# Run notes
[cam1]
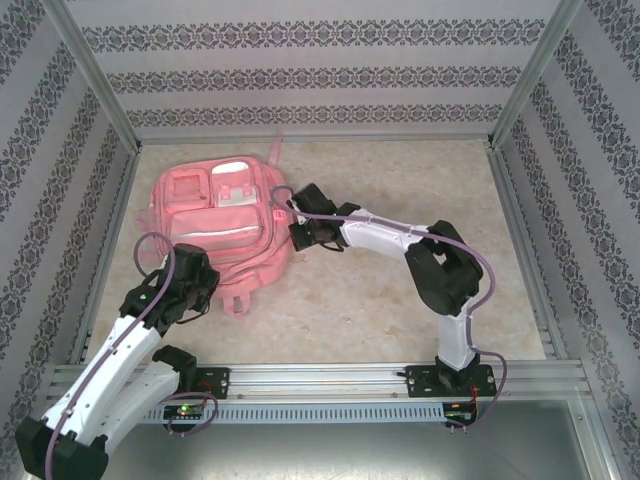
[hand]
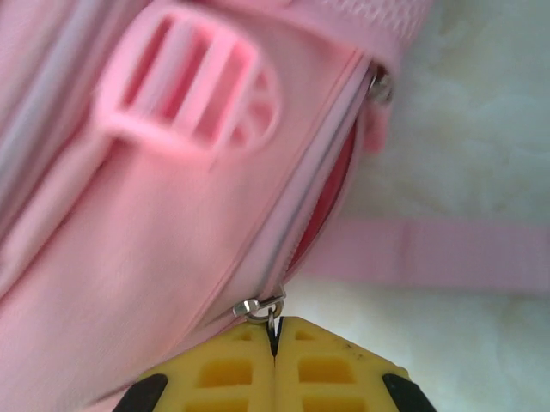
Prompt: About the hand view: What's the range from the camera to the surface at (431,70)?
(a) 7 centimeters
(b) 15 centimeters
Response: (b)

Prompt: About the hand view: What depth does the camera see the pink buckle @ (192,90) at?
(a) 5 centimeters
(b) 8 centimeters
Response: (b)

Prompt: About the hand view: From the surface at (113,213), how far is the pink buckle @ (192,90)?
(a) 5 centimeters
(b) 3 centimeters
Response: (b)

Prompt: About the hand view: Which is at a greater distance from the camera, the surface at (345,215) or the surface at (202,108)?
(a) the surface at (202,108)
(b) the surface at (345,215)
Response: (b)

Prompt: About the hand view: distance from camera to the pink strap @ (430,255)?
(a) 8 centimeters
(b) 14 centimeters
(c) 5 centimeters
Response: (b)

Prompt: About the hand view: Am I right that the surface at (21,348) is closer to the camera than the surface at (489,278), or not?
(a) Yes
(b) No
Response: (a)

